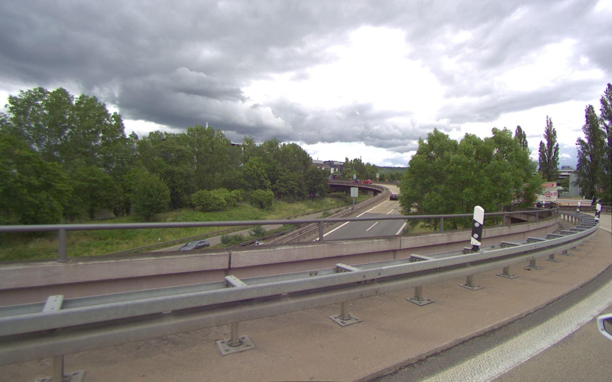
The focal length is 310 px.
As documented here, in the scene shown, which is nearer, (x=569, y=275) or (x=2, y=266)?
(x=569, y=275)

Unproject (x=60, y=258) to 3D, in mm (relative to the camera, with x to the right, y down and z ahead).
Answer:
(-26840, 6716, 33938)

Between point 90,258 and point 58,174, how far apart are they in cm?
1681

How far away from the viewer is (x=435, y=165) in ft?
63.2

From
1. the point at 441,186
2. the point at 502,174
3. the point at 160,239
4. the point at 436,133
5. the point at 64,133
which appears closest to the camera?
the point at 502,174

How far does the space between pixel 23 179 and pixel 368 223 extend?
3867 centimetres

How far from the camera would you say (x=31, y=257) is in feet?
108

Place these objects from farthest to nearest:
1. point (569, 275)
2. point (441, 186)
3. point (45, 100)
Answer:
point (45, 100) > point (441, 186) > point (569, 275)

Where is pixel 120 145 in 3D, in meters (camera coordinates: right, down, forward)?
(-34.68, -8.48, 58.05)

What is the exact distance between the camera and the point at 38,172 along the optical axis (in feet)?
130

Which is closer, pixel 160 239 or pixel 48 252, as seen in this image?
pixel 48 252

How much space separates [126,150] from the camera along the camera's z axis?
61383mm

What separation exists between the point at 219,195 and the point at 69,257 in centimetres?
3691

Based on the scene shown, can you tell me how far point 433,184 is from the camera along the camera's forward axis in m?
19.1

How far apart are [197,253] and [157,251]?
7871 millimetres

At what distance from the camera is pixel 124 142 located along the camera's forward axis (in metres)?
61.5

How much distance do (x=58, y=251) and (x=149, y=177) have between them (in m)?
20.7

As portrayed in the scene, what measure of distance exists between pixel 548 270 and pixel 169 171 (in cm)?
6708

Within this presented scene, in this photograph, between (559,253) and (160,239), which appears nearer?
(559,253)

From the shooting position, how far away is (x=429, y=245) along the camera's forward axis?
616cm

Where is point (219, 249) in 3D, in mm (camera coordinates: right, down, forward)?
(-10888, 6626, 38461)

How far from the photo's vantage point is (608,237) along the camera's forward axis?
38.5 ft

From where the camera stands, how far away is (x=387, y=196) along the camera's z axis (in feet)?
229
